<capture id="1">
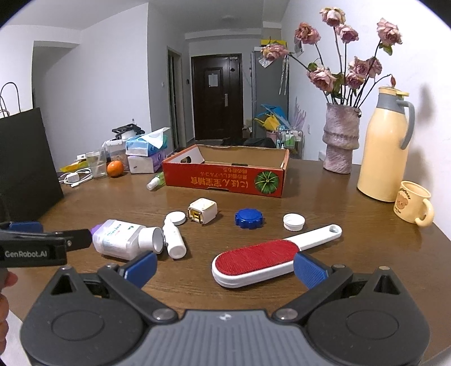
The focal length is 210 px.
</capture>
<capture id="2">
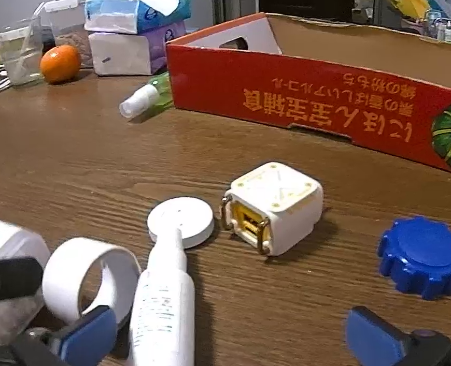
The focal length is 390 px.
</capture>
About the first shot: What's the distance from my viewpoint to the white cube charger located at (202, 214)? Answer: 39.4cm
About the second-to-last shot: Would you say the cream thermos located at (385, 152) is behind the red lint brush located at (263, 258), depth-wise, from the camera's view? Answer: Yes
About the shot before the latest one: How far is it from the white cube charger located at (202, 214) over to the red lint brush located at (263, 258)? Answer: 16.1cm
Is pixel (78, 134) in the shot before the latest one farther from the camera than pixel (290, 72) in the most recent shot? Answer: Yes
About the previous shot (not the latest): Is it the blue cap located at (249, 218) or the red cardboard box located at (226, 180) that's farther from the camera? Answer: The red cardboard box
